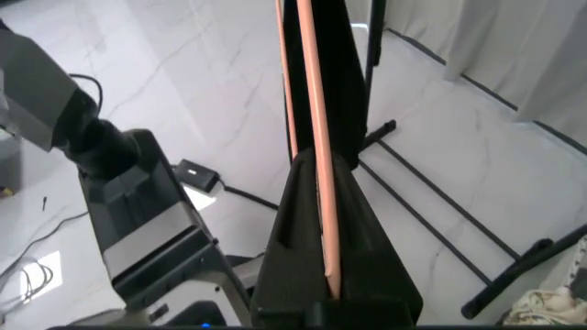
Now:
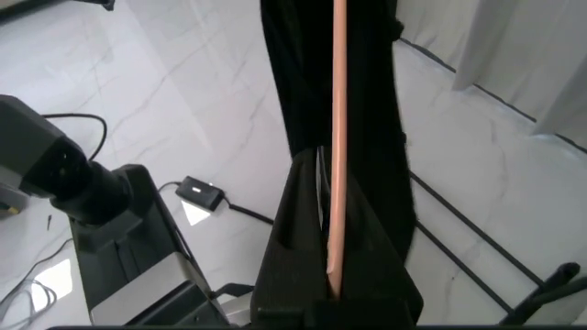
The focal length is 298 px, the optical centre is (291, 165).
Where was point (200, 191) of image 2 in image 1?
[195, 173]
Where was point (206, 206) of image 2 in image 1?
[202, 188]
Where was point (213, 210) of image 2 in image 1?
[208, 191]
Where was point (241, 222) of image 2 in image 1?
[235, 203]
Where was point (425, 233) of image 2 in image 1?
[411, 212]
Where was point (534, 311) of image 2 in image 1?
[510, 282]
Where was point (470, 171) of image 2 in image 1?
[456, 156]
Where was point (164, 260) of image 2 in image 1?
[171, 208]
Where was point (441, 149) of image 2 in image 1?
[428, 136]
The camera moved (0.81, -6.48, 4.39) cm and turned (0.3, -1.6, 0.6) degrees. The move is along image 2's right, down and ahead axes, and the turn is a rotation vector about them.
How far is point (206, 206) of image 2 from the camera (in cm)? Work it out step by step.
Match in image 1: (202, 188)
Lens distortion: small
With the camera's turn undone = (202, 188) rotated by (-0.3, 1.6, -0.6) degrees = (211, 190)
Shift in y = 190 - 206 = -16 px
Pixels from centre = 190 - 165 = 25 px
Depth = (focal length * move down - pixels from centre * move ahead) / shift = (298 * (-6.48) - 25 * 4.39) / (-16) = (-1931.04 - 109.75) / (-16) = -2040.79 / (-16) = 127.5 cm
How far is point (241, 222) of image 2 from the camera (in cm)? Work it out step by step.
Match in image 1: (235, 203)
Lens distortion: small
With the camera's turn undone = (235, 203) rotated by (-0.3, 1.6, -0.6) degrees = (244, 205)
Shift in y = 205 - 222 = -17 px
Pixels from centre = 205 - 165 = 40 px
Depth = (focal length * move down - pixels from centre * move ahead) / shift = (298 * (-6.48) - 40 * 4.39) / (-17) = (-1931.04 - 175.6) / (-17) = -2106.64 / (-17) = 123.9 cm
